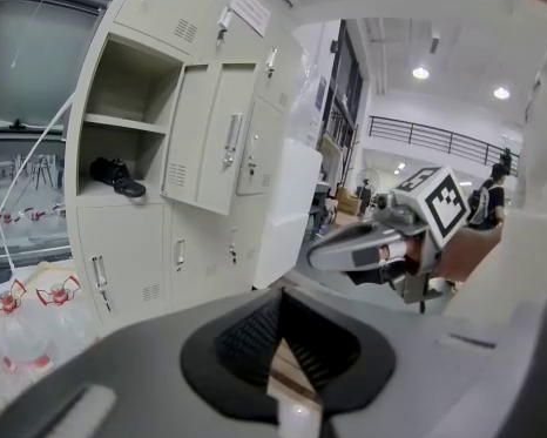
From where the picture was taken, the surface at column 402, row 80 is about 3931 millimeters away.
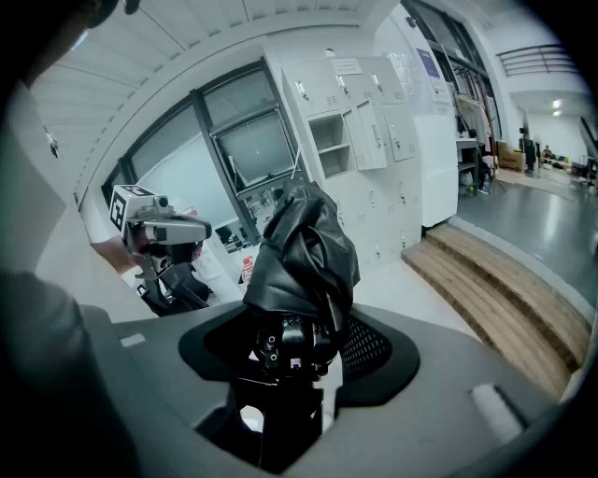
From where the picture was taken, the surface at column 213, row 189 is about 1612 millimeters away.
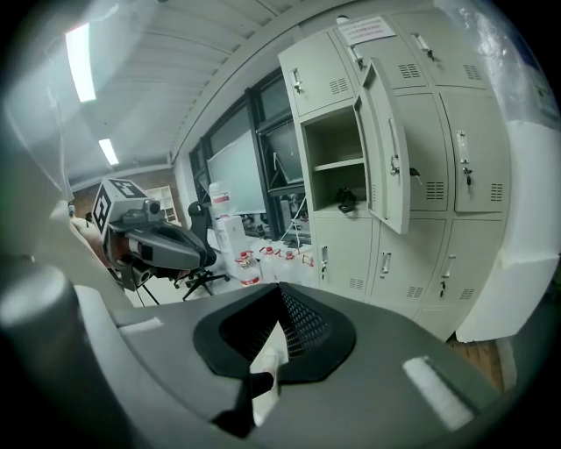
From where the picture was taken, the surface at column 294, row 110 is about 512 millimeters away.
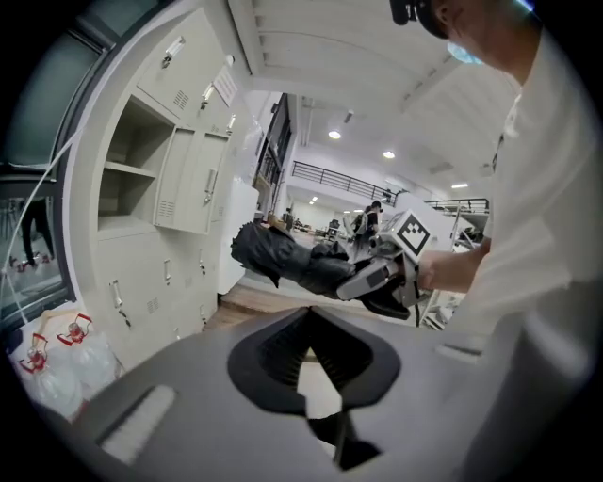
From where the picture was taken, the surface at column 414, row 136 is about 3632 millimeters away.
